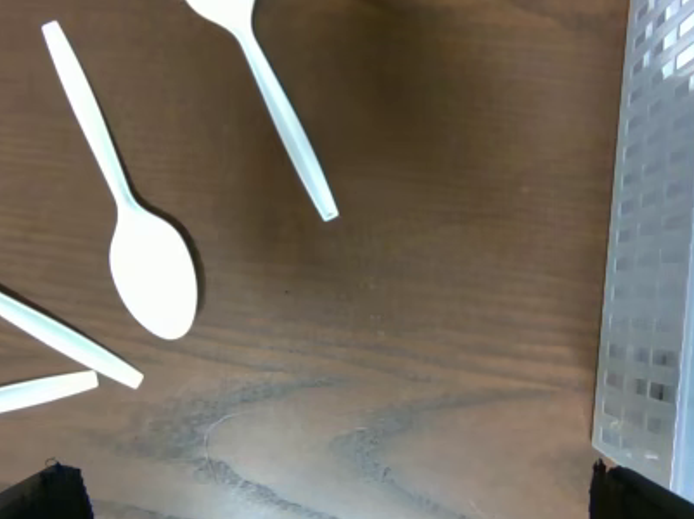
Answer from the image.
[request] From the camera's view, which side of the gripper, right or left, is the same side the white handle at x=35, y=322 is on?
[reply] left
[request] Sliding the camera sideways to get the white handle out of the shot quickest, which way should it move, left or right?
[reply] right
